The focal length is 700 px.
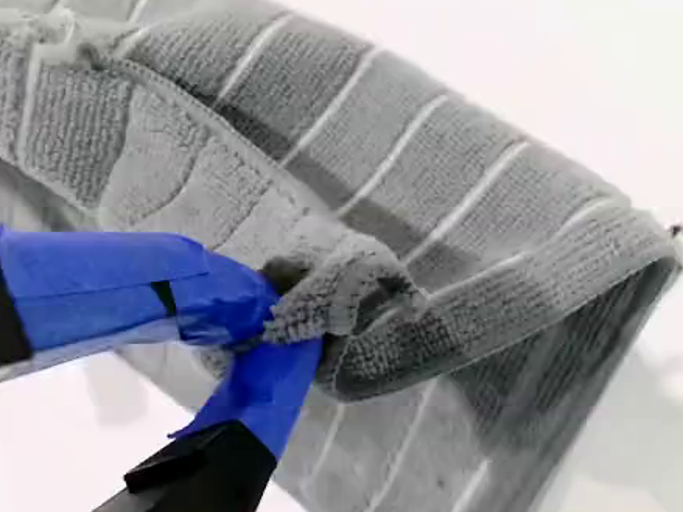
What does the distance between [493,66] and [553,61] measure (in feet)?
0.05

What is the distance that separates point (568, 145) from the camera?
180 mm

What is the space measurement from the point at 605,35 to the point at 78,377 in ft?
0.82

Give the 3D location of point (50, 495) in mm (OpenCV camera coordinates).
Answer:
(-138, 114, 341)

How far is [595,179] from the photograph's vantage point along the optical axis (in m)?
0.17

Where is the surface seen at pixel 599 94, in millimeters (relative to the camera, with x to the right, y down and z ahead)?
(64, -40, 173)

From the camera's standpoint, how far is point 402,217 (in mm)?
174

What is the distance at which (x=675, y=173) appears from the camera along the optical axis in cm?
16.8

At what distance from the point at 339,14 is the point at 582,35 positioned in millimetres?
71

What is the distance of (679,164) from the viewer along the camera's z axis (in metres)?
0.17

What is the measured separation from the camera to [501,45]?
182mm

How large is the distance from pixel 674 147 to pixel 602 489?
95 millimetres

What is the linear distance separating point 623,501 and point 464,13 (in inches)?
5.49

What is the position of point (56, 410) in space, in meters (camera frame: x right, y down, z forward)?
(-0.128, 0.069, 0.323)

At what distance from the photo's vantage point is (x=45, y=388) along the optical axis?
325mm

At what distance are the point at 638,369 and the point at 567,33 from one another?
0.09 m

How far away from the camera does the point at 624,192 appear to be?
0.17 m

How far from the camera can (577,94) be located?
0.18 metres
